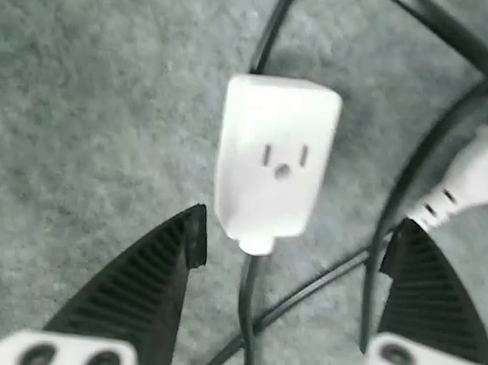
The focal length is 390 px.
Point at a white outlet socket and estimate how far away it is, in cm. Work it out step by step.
Pixel: (276, 164)
Edge pixels: (217, 155), (323, 176)
Apparent size = sqrt((323 - 217)^2 + (176 - 155)^2) = 108 px
Real size ≈ 3.4 cm
Depth = focal length * real size / apparent size = 390 * 3.4 / 108 = 12.3 cm
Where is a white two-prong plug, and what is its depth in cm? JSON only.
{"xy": [479, 172], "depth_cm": 12.6}
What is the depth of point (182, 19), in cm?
12.3
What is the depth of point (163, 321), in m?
0.09
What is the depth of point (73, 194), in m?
0.15
